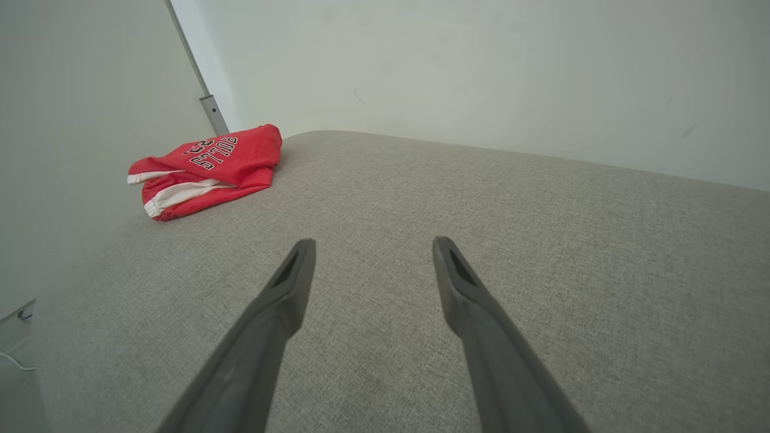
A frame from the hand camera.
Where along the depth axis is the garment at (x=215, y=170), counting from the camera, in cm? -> Roughly 32.6 cm.
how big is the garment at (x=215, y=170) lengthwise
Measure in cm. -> Roughly 15.7 cm.
